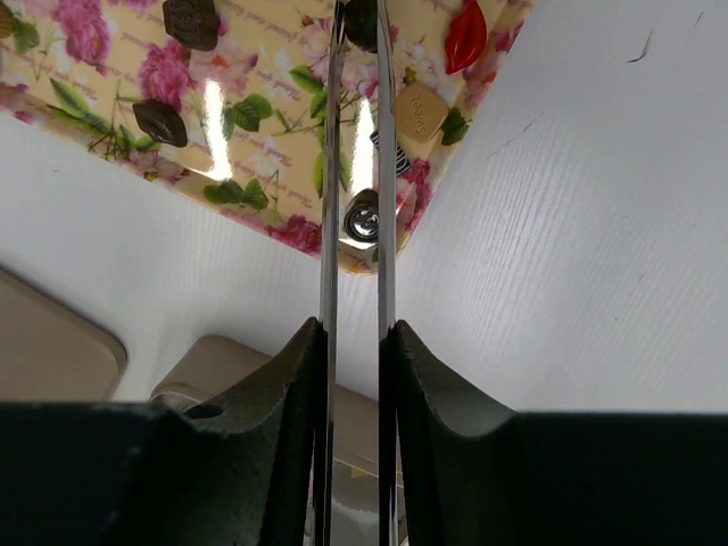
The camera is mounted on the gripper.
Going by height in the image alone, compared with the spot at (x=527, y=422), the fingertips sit higher.
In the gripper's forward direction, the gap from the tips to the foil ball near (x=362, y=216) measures 9.8 cm.
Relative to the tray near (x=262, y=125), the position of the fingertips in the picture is lower.
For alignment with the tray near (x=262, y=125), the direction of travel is left.
